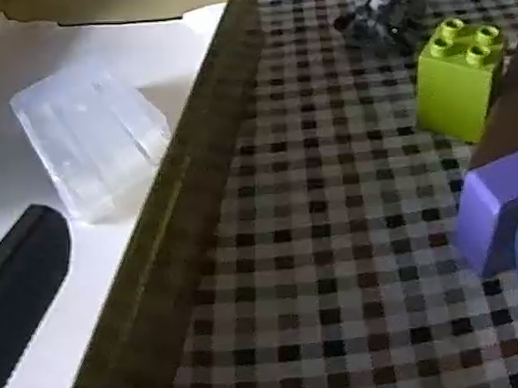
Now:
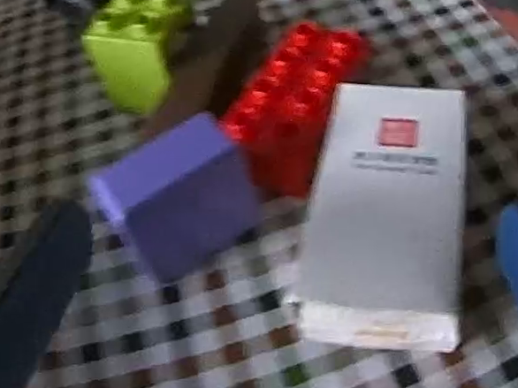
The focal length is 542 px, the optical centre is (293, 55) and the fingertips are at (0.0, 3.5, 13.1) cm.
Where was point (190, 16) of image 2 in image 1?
[502, 55]
